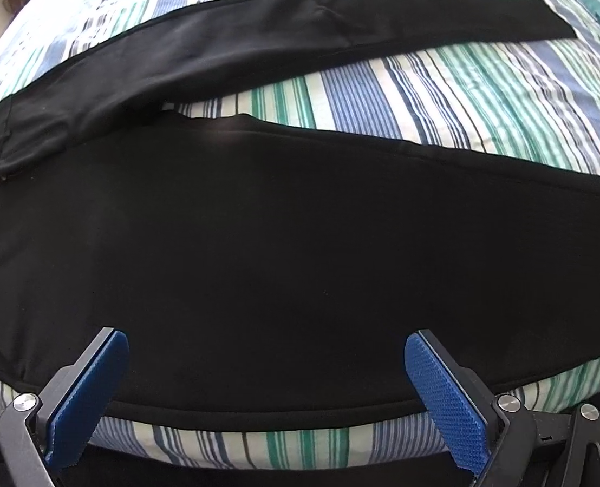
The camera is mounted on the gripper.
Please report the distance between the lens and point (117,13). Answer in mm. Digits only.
369
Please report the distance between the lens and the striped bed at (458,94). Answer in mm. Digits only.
276
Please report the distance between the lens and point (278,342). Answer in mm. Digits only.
190
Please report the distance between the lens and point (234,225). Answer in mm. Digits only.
217
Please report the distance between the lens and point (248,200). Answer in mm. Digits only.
224
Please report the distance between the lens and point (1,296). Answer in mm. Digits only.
197
